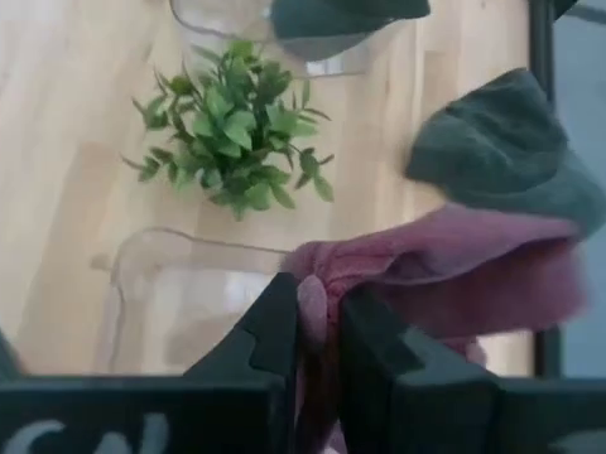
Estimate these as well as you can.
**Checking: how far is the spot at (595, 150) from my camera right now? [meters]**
around 1.686 meters

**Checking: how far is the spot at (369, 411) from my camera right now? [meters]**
around 0.068 meters

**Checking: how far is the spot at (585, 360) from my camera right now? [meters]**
around 1.454 meters

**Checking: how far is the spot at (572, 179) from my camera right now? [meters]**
around 0.477 meters

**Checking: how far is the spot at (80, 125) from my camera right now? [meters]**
around 0.423 meters

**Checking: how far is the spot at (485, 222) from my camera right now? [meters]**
around 0.115 meters

